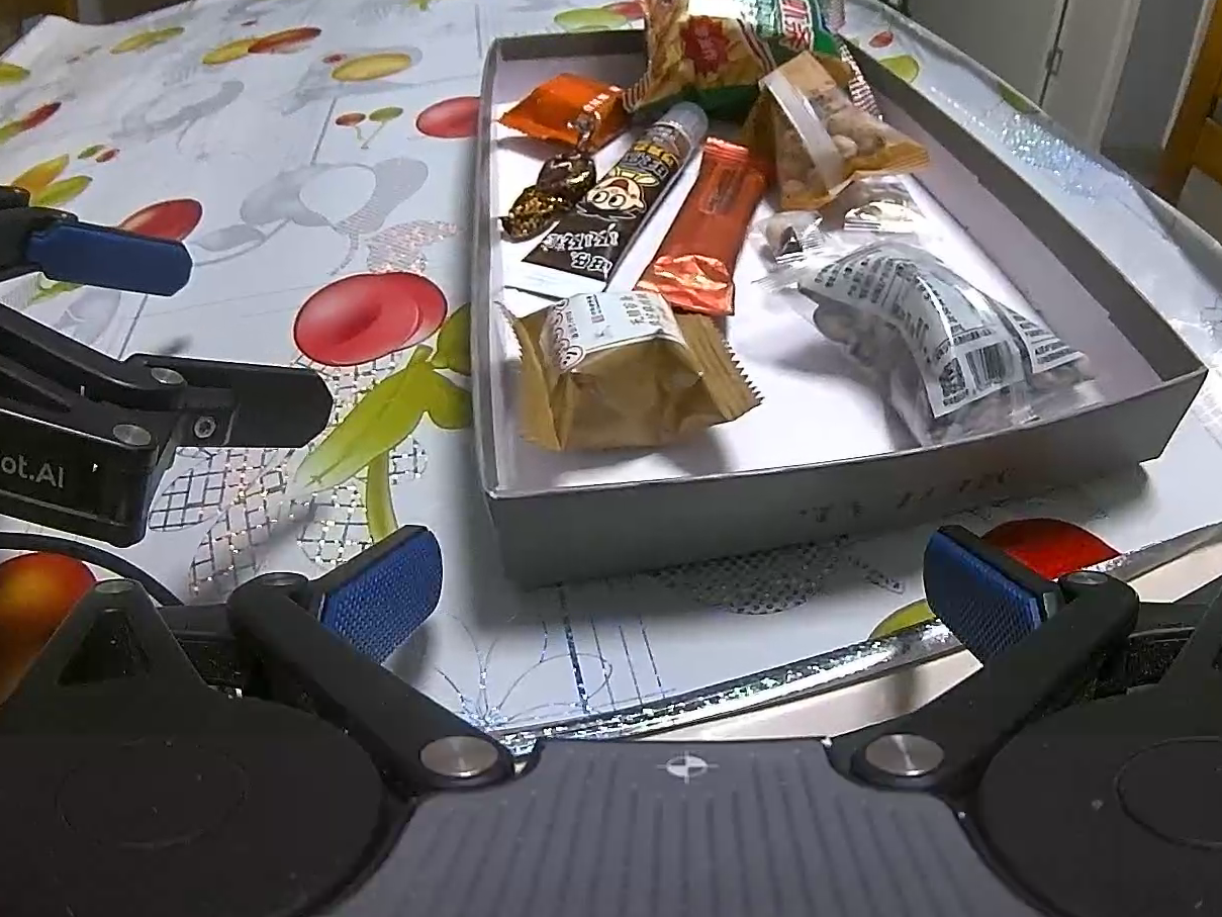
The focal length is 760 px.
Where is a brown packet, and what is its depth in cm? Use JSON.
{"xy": [613, 378], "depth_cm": 18.1}
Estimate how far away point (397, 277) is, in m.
0.262
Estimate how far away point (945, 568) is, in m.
0.117
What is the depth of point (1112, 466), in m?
0.187
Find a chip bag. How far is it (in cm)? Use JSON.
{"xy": [731, 34], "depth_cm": 31.1}
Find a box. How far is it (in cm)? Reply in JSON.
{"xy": [832, 518], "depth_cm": 16.8}
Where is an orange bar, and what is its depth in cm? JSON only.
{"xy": [705, 224], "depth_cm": 26.4}
